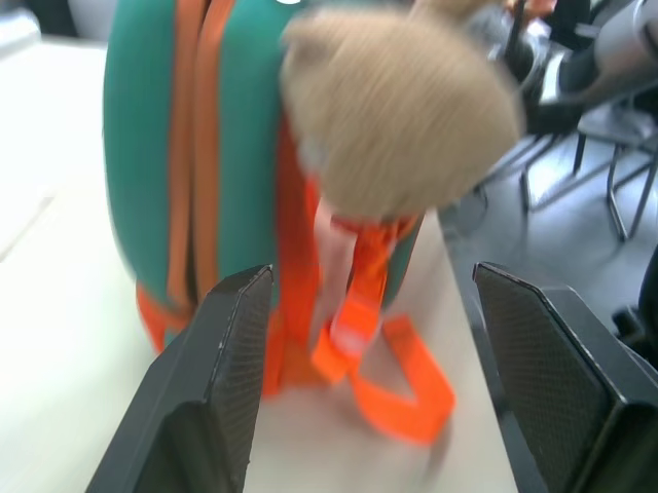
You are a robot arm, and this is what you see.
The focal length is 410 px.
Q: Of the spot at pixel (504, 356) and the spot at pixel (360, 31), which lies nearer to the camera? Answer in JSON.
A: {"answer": "spot at pixel (504, 356)"}
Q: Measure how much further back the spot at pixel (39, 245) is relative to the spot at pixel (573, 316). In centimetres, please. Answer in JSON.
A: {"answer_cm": 27.3}
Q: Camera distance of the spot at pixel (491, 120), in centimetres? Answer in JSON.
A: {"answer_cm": 12.7}
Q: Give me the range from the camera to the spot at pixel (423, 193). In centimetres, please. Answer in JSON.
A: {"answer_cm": 13.3}
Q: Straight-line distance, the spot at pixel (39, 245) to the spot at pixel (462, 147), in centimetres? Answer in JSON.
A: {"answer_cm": 36.0}
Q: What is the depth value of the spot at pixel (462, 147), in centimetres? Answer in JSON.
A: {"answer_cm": 12.7}
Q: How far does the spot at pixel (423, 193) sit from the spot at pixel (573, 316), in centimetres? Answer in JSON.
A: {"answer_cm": 7.2}
